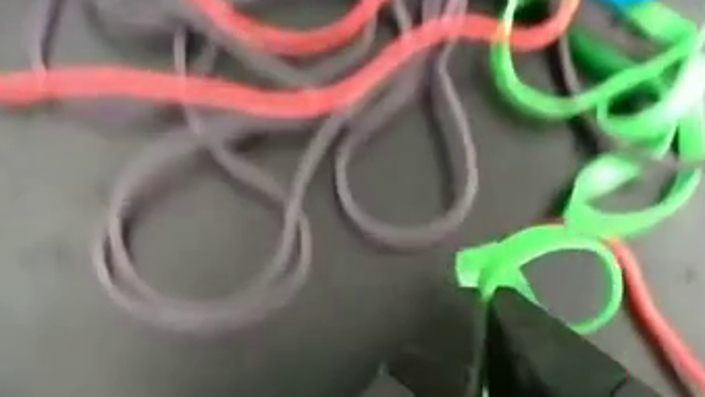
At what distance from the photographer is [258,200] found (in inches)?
5.24

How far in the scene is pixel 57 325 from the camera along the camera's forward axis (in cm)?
12.0

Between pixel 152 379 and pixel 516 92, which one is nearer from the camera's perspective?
pixel 152 379

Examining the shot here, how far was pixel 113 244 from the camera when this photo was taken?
12.5cm

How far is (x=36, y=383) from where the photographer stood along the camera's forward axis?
117mm

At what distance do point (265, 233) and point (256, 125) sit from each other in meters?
0.022

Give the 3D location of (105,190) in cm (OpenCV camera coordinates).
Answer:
(-4.5, -0.2, 12.8)

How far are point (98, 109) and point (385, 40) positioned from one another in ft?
0.196

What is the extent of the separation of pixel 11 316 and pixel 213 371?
35 mm

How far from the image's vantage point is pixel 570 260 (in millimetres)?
142

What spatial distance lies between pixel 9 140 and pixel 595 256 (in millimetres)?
119

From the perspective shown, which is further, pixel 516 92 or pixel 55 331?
pixel 516 92

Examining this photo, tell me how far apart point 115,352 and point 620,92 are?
0.116m

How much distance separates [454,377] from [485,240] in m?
0.069

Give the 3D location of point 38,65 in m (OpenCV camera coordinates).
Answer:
(-0.059, -0.025, 0.131)

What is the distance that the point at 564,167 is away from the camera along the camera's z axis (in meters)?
0.148

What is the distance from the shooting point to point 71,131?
0.130 m

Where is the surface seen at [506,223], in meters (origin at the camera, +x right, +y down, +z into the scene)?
(0.033, 0.005, 0.142)

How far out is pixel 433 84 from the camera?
14.6 centimetres

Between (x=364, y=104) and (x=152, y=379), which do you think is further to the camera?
(x=364, y=104)

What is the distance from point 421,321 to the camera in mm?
133
